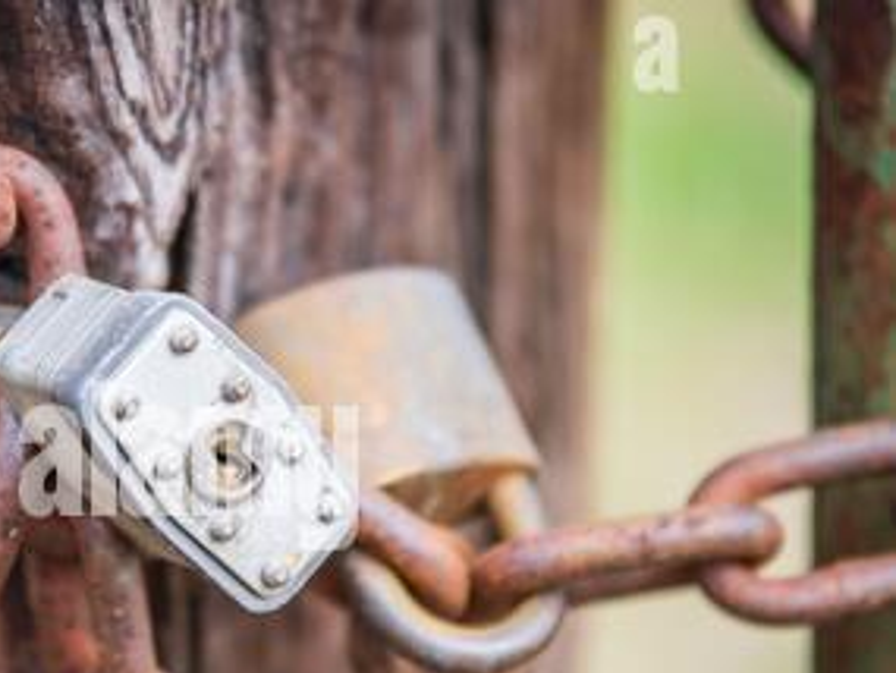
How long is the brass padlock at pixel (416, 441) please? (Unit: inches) 2.7 in
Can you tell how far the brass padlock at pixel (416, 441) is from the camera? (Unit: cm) 51.9 cm
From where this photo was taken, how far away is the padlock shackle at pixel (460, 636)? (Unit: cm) 50.4 cm
